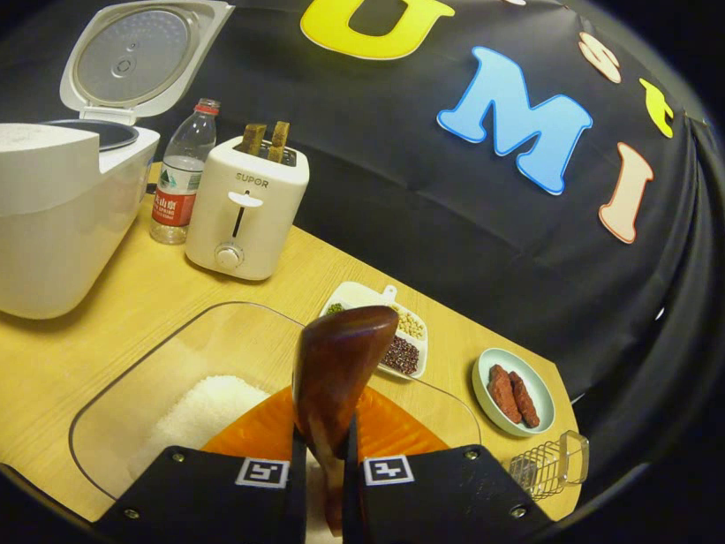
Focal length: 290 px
Input: Which is farther from the spot the photo was taken from, the dark wooden spoon at (x=339, y=361) or the spot at pixel (x=165, y=172)?
Output: the spot at pixel (x=165, y=172)
Input: Which is farther from the spot the photo was taken from, the white toaster at (x=245, y=206) or the spot at pixel (x=534, y=186)?
Output: the spot at pixel (x=534, y=186)
Input: Which is farther from the spot the photo was taken from, the spot at pixel (x=354, y=134) or the spot at pixel (x=489, y=366)?
Output: the spot at pixel (x=354, y=134)
Input: Which is farther from the spot the photo was taken from, the spot at pixel (x=455, y=430) or the spot at pixel (x=313, y=434)?
Output: the spot at pixel (x=455, y=430)
Input: distance from camera to the spot at pixel (x=200, y=159)?
Output: 26 cm
Input: What's the spatial distance between the dark wooden spoon at (x=339, y=361) and the spot at pixel (x=165, y=172)?
Output: 34 cm
Input: Can you estimate how far the spot at pixel (x=455, y=430) is from the white toaster at (x=245, y=206)?
Output: 37 cm
